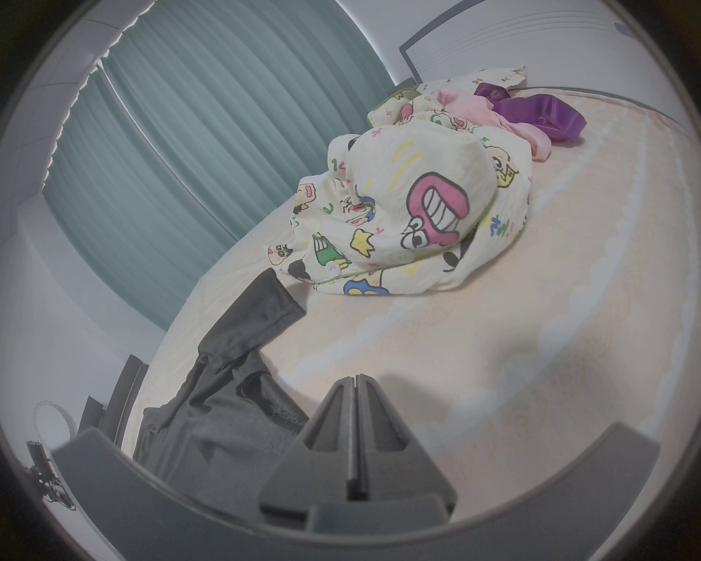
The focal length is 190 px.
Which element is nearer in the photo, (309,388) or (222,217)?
(309,388)

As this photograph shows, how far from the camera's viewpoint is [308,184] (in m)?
0.20

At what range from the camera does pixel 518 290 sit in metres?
0.09

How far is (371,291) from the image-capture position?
0.14 meters

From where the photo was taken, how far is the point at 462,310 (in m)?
0.10

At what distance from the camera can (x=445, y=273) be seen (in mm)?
104

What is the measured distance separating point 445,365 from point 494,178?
10.0 cm

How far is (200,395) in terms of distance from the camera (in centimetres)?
14.8

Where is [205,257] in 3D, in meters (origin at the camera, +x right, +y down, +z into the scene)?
(-1.260, -0.202, 1.397)

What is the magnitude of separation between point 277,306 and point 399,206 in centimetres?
14.6

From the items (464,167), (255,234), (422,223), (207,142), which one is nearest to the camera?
(464,167)

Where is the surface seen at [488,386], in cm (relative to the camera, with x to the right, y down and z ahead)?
(6.5, 4.9, 6.9)

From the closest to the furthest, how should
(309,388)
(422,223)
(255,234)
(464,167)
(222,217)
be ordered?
(464,167) < (422,223) < (309,388) < (255,234) < (222,217)

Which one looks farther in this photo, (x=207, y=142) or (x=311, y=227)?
(x=207, y=142)

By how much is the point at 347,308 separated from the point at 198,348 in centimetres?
19.9

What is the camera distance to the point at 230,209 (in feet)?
4.12

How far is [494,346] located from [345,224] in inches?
4.83

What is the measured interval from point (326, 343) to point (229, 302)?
308 mm

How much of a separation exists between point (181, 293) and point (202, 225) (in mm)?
806

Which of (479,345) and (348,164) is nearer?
(479,345)

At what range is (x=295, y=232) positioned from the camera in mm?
234

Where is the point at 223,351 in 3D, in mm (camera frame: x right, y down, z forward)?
(-135, 76, 173)

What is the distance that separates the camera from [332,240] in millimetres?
145
